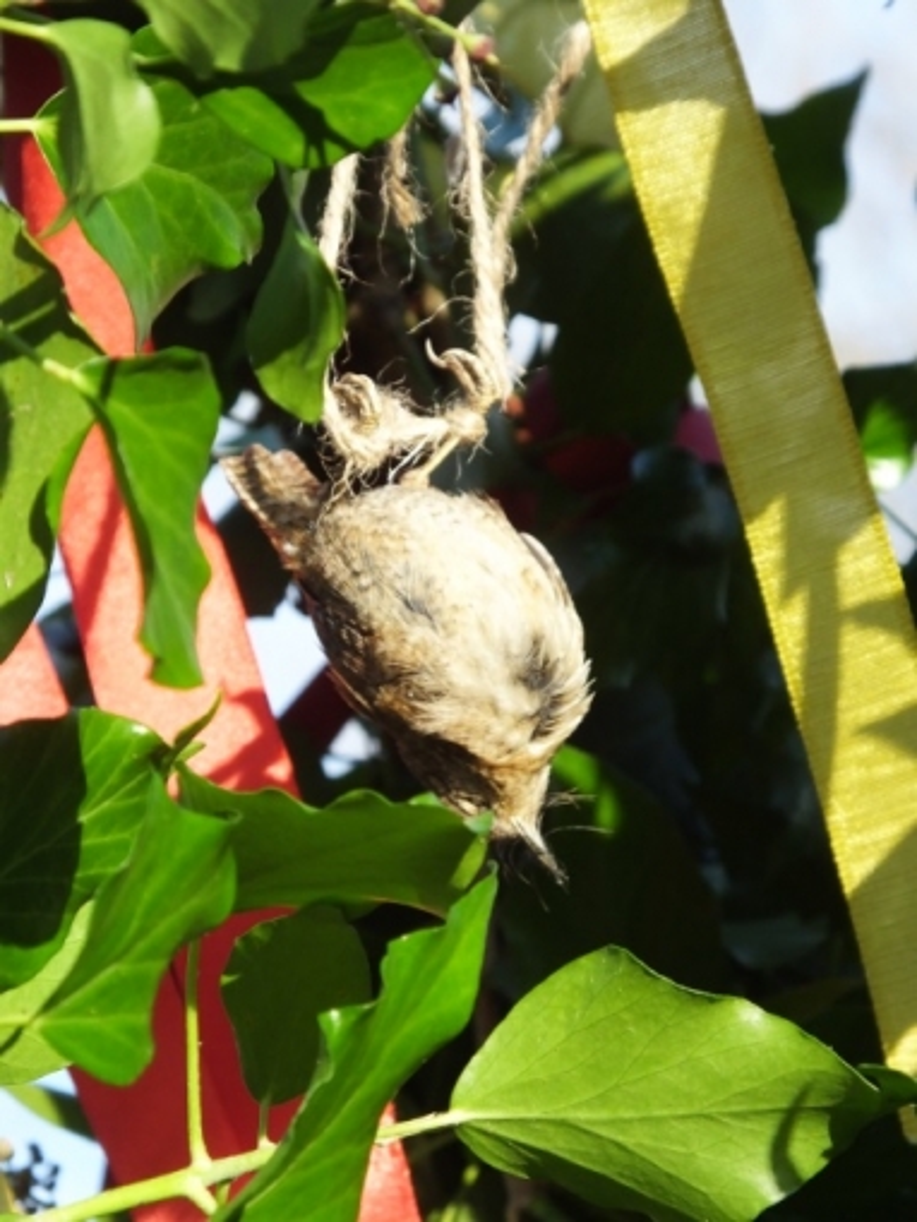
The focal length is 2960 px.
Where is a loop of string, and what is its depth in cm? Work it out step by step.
Location: (483, 368)
Edges: (363, 478), (579, 22)
Apparent size = √((579 − 363)² + (478 − 22)²) = 505 px
Actual size ≈ 10.0 cm
Distance = focal length × actual size / apparent size = 2960 × 10.0 / 505 = 58.6 cm
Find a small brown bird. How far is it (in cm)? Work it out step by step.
Location: (435, 630)
Edges: (258, 447), (555, 865)
Apparent size = √((555 − 258)² + (865 − 447)²) = 513 px
Actual size ≈ 9.7 cm
Distance = focal length × actual size / apparent size = 2960 × 9.7 / 513 = 56.0 cm
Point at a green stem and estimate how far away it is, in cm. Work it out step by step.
Location: (193, 1059)
Edges: (193, 942), (198, 1165)
Apparent size = √((198 − 193)² + (1165 − 942)²) = 223 px
Actual size ≈ 3.7 cm
Distance = focal length × actual size / apparent size = 2960 × 3.7 / 223 = 49.1 cm
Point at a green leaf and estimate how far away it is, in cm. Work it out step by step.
Location: (370, 1069)
Edges: (272, 1220), (493, 879)
Apparent size = √((493 − 272)² + (1220 − 879)²) = 406 px
Actual size ≈ 6.3 cm
Distance = focal length × actual size / apparent size = 2960 × 6.3 / 406 = 45.9 cm
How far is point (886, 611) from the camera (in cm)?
60.4
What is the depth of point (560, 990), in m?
0.51
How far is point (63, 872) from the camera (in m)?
0.51
